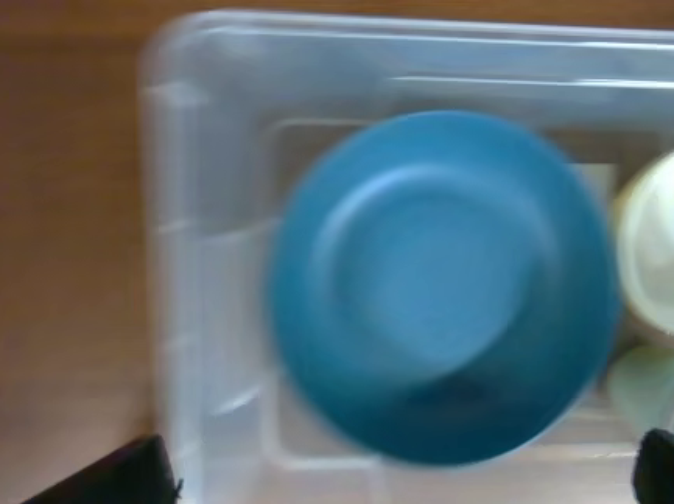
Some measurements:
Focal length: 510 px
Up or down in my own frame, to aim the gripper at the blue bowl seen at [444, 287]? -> down
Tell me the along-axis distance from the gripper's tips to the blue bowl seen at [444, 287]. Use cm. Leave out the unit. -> 22.7
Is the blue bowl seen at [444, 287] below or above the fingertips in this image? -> above
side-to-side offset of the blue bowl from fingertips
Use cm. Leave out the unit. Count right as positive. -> +2.3
